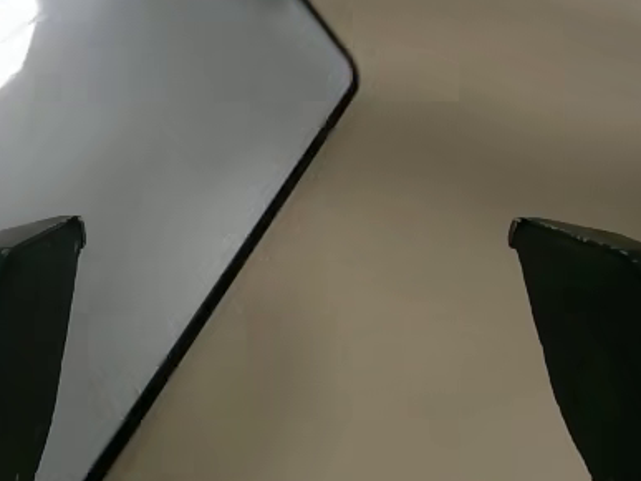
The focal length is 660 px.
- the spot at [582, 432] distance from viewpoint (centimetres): 9.0
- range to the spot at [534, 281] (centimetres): 10.5
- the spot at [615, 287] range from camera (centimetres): 8.2
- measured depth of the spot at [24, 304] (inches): 2.9
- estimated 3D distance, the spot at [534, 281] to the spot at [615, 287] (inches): 0.9
